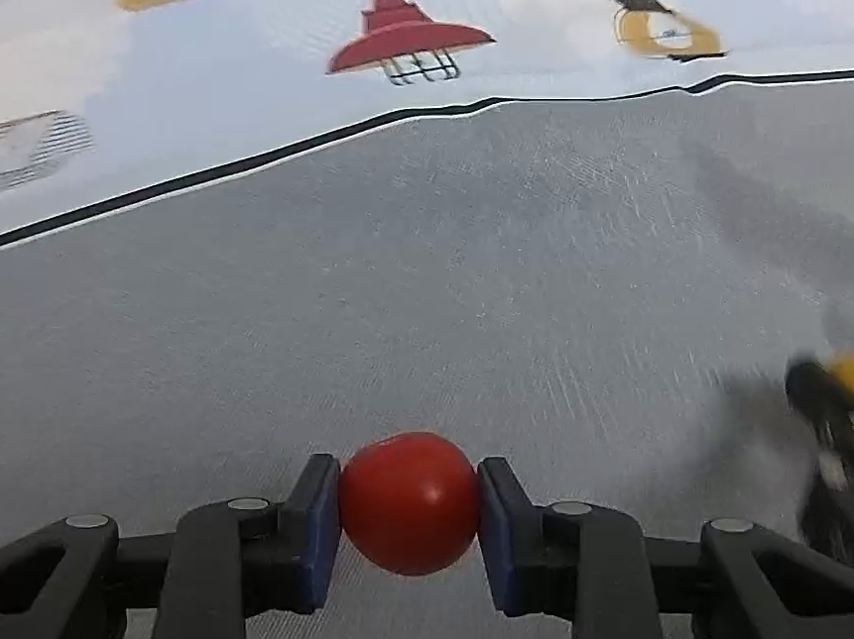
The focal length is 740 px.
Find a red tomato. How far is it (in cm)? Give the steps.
Position in the image: (410, 493)
Edges: (409, 433), (409, 575)
Apparent span = 575 - 433 = 142 px
Real span ≈ 2.7 cm
Depth = focal length × real span / apparent span = 740 × 2.7 / 142 = 14.1 cm
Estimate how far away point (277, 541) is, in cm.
10.0
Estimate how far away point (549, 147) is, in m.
0.294
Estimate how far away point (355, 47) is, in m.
0.326
